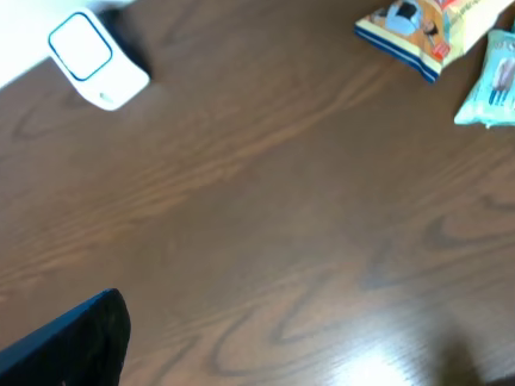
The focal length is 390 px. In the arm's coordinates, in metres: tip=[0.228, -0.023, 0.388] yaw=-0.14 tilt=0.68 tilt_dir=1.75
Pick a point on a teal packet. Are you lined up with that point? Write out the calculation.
Teal packet: at (495, 105)
Going straight down, the gripper lands at: (389, 266)
Gap right in the image ~ 0.128 m
Gap up in the image ~ 0.183 m
Image right, in the arm's axes = (cos(yaw), sin(yaw)) = (cos(-0.14), sin(-0.14)) = (0.990, -0.140)
Image up, in the arm's axes = (-sin(yaw), cos(yaw)) = (0.140, 0.990)
Move = gap right * image right + gap up * image up = 0.128 * (0.990, -0.140) + 0.183 * (0.140, 0.990) = (0.152, 0.163) m
New position = tip + move = (0.228, -0.023) + (0.152, 0.163) = (0.380, 0.140) m
Distance to move = sqrt(0.152**2 + 0.163**2) = 0.223 m
Lined up (within 0.02 m)? 0.223 >= 0.02, so no
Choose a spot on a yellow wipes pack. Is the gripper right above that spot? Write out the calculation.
Yellow wipes pack: at (430, 26)
Going straight down, the gripper lands at: (389, 266)
Gap right in the image ~ 0.059 m
Gap up in the image ~ 0.273 m
Image right, in the arm's axes = (cos(yaw), sin(yaw)) = (cos(-0.14), sin(-0.14)) = (0.990, -0.140)
Image up, in the arm's axes = (-sin(yaw), cos(yaw)) = (0.140, 0.990)
Move = gap right * image right + gap up * image up = 0.059 * (0.990, -0.140) + 0.273 * (0.140, 0.990) = (0.097, 0.262) m
New position = tip + move = (0.228, -0.023) + (0.097, 0.262) = (0.325, 0.239) m
Distance to move = sqrt(0.097**2 + 0.262**2) = 0.279 m
Lined up (within 0.02 m)? 0.279 >= 0.02, so no
